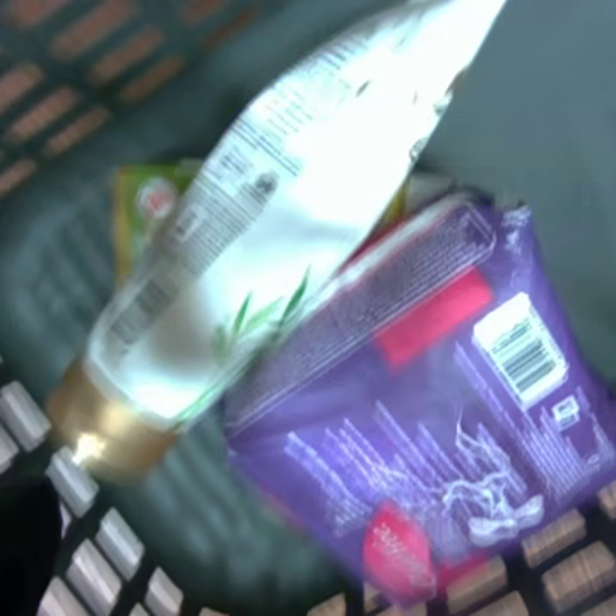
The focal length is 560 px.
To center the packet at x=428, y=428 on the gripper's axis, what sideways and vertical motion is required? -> right by 2.9 cm, down by 4.3 cm
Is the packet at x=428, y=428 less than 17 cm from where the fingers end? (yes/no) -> yes
